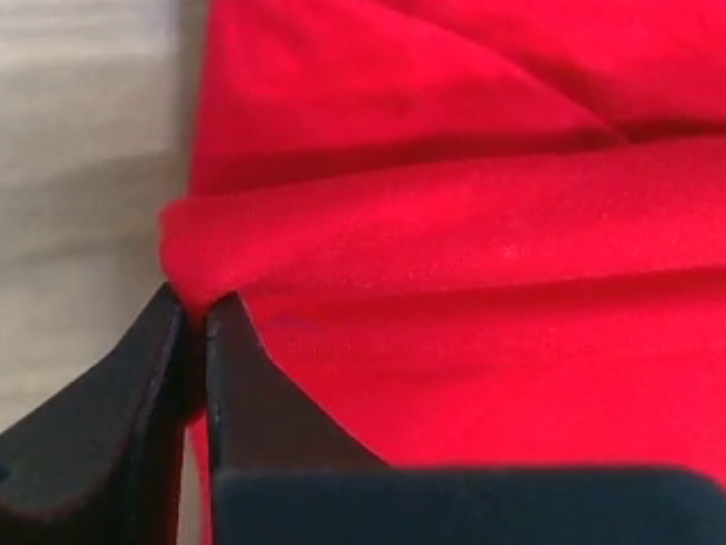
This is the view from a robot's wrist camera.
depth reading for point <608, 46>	194 millimetres
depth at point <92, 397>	93 millimetres
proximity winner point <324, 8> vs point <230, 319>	point <230, 319>
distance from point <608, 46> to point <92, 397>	142 millimetres
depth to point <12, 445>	80 millimetres
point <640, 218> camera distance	189 millimetres
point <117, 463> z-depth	76 millimetres
